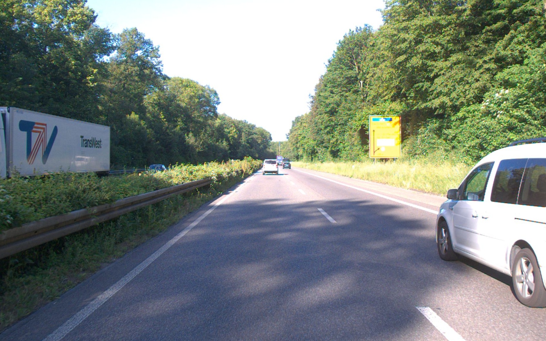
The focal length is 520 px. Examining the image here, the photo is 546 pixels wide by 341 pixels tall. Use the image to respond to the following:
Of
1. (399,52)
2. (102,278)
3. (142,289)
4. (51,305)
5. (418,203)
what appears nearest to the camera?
(51,305)

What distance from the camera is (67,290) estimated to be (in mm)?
6276

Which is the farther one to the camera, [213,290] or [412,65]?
[412,65]

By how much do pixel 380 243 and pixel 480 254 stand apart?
3.04 metres

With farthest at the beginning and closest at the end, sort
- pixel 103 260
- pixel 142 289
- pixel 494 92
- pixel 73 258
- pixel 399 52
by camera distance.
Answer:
pixel 399 52 > pixel 494 92 > pixel 103 260 > pixel 73 258 > pixel 142 289

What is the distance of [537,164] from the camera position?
19.3ft

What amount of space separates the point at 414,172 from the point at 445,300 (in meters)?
25.9

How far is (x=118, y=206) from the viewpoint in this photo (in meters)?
9.87

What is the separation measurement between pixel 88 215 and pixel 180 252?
1650 mm

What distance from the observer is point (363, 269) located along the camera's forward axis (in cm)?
763

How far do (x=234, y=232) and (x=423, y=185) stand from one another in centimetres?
1929

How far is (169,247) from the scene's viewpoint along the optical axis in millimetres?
9407

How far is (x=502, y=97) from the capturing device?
27.9m

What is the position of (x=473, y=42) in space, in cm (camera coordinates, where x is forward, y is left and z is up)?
(3494, -1366, 831)

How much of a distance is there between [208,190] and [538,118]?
17439 mm

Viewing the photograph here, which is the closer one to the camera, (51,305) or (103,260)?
(51,305)

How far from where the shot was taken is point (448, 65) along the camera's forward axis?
1366 inches

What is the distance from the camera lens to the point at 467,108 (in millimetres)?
33353

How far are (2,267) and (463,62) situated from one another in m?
33.2

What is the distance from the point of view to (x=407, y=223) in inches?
527

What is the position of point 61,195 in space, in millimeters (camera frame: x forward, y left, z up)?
(7923, 3192, -367)

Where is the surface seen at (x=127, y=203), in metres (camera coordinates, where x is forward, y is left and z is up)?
(10.47, 2.92, -0.63)

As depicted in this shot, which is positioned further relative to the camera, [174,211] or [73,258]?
[174,211]
